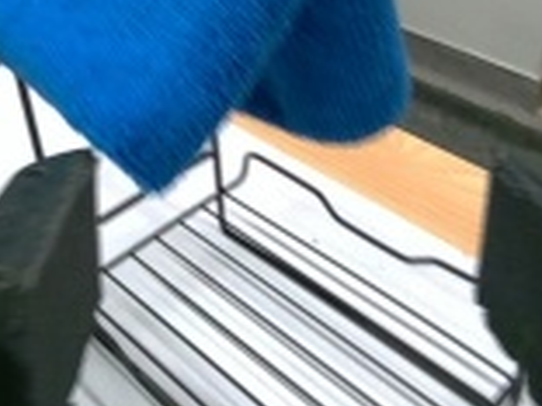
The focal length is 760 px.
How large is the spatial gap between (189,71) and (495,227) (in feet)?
0.266

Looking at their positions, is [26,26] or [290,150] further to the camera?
[290,150]

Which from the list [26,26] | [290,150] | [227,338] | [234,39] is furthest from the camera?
[290,150]

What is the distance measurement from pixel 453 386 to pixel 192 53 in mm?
282

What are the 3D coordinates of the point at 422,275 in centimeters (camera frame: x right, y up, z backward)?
(8.6, -4.1, -44.2)

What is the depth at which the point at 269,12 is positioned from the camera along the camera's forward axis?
0.154 m

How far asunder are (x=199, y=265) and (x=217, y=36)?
30.7 cm

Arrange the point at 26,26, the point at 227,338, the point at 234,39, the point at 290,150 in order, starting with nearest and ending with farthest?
the point at 234,39
the point at 26,26
the point at 227,338
the point at 290,150

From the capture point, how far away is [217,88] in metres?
0.160

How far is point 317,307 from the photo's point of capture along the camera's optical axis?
0.427 m

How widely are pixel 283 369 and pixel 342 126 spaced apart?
224 millimetres

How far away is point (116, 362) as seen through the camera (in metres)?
0.401

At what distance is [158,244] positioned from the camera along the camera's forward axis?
18.26 inches

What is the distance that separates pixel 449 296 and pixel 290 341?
0.094m

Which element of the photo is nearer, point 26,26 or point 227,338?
point 26,26

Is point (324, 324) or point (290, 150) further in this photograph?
point (290, 150)

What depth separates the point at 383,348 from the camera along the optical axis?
405 mm

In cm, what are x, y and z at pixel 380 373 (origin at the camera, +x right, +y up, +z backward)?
(5.5, -8.6, -39.5)

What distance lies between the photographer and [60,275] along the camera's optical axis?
0.080 metres

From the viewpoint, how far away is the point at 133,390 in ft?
1.273

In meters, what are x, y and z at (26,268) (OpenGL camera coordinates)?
(-0.023, -0.006, -0.071)

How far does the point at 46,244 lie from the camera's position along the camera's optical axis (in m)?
0.076

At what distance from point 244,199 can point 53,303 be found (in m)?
0.416
